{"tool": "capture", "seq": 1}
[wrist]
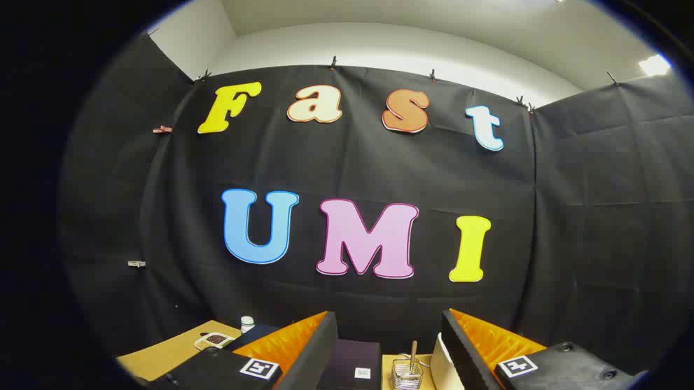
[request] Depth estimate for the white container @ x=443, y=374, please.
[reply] 35.7 centimeters
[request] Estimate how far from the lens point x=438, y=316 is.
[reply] 72.8 centimeters
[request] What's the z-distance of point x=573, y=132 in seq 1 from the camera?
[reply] 64.7 centimeters
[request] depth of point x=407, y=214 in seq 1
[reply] 83.0 centimeters
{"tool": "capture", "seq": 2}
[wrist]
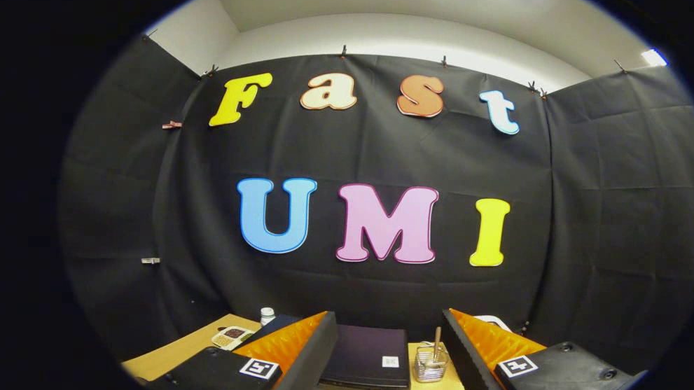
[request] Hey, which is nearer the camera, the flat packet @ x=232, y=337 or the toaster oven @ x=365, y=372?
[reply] the toaster oven
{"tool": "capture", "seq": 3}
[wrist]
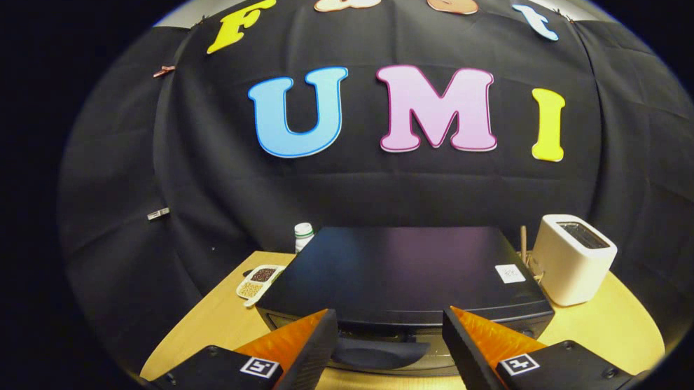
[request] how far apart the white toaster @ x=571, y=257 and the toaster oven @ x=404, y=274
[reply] 36.2 centimeters
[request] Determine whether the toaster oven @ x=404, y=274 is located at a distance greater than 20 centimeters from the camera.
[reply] yes
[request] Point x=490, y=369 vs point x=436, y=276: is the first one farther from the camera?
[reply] no
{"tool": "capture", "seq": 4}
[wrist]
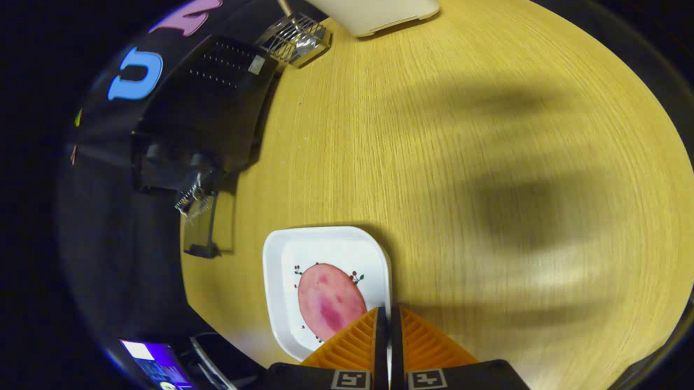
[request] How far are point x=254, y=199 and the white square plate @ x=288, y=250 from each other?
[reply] 12.0 centimeters
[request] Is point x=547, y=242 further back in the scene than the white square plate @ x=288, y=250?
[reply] no
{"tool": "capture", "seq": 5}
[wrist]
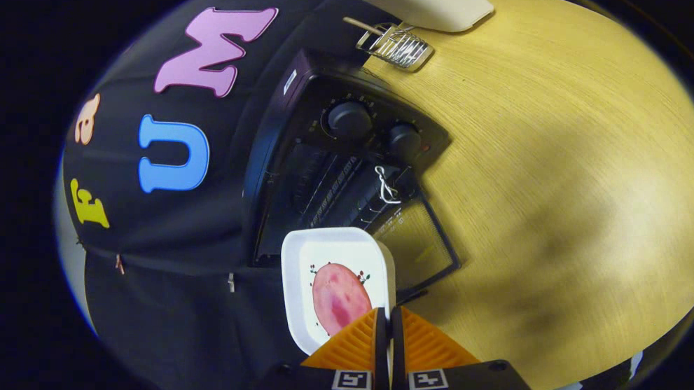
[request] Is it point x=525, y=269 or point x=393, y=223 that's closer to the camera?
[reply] point x=525, y=269
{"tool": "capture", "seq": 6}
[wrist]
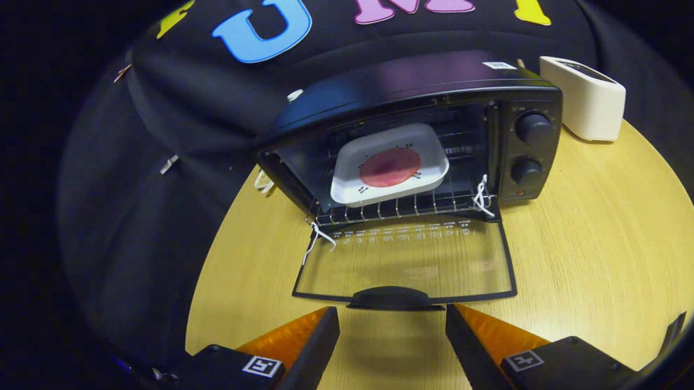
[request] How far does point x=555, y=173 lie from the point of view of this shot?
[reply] 25.7 centimeters
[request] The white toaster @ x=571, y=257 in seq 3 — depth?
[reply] 26.4 centimeters
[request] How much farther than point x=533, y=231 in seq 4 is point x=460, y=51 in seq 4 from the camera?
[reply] 5.1 centimeters
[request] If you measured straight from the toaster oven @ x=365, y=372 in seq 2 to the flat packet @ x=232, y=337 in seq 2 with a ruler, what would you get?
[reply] 61.3 centimeters
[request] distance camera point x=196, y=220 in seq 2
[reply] 86.9 centimeters
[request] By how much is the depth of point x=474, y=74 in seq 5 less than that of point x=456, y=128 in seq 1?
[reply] 67.3 centimeters
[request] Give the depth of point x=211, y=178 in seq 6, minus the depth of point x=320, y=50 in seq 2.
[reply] -14.6 centimeters
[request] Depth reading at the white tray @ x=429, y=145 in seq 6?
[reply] 29.6 centimeters
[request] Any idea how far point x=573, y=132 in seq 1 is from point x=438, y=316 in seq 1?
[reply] 117.7 centimeters
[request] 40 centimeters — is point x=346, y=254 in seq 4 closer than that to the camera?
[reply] yes
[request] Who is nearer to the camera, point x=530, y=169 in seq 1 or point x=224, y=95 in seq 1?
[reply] point x=530, y=169 in seq 1
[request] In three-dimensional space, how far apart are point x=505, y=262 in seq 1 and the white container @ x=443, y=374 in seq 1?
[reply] 63.5 centimeters
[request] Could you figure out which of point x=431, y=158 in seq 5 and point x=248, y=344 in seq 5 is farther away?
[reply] point x=248, y=344 in seq 5
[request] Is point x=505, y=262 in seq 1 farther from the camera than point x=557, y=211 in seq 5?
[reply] yes
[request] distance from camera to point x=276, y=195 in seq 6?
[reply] 54.5 centimeters
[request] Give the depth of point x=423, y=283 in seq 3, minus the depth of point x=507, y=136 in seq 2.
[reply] -59.8 centimeters
